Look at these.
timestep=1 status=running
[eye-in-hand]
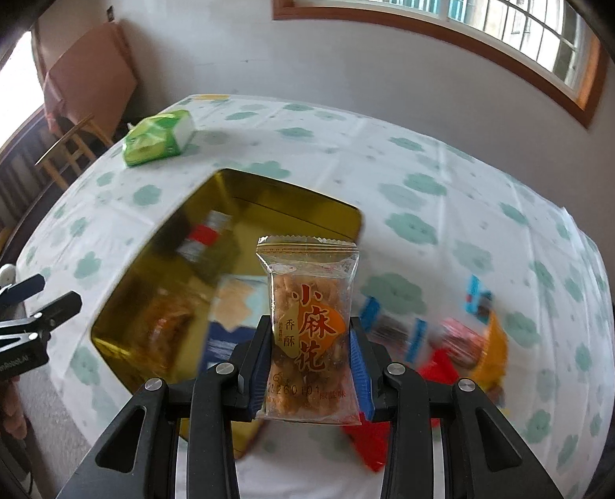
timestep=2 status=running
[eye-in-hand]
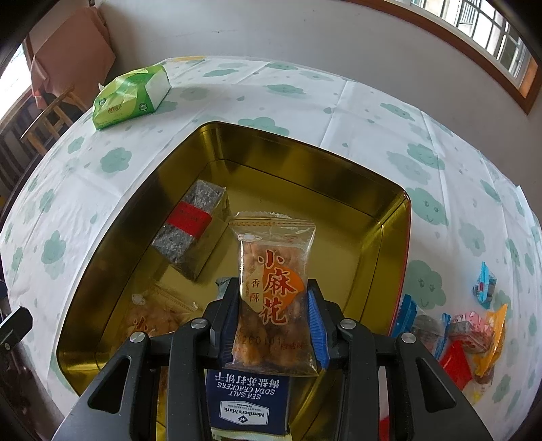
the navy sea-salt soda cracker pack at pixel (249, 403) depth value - 9 cm
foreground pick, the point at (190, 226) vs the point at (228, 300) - the point at (228, 300)
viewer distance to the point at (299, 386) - 11 cm
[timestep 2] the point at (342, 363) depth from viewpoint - 6 cm
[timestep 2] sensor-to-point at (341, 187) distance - 16 cm
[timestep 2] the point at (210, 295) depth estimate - 14 cm
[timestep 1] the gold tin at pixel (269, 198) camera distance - 26 cm
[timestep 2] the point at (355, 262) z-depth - 15 cm
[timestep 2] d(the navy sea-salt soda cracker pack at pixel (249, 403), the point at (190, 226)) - 12 cm
